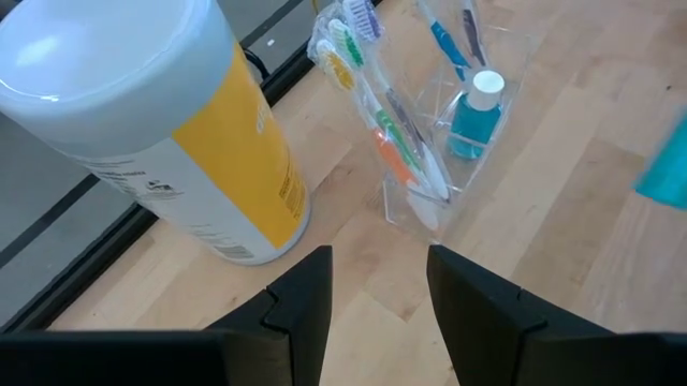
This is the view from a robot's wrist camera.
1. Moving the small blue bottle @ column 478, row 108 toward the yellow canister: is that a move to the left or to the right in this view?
left
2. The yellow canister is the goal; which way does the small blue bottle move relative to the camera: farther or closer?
closer
